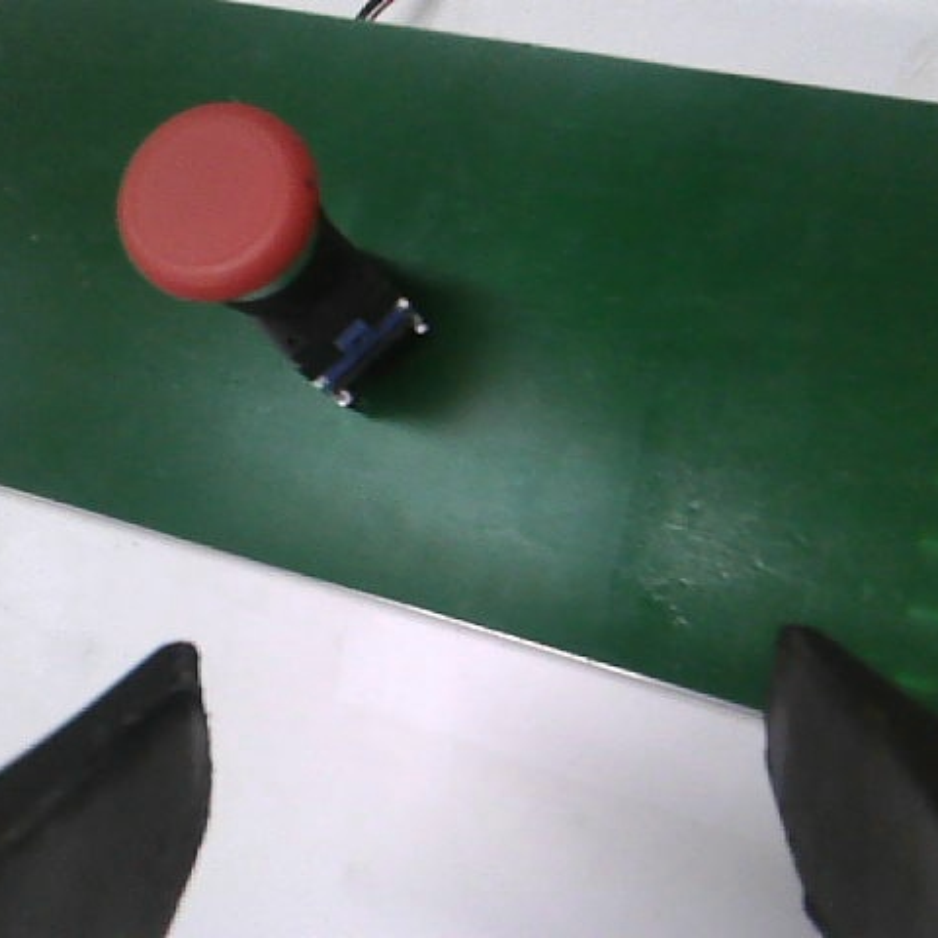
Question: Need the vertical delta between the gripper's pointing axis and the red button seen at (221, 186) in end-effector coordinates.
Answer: up 5.5cm

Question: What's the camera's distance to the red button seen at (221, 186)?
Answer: about 16.4cm

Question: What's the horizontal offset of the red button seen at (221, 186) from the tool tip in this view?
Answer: left 4.8cm

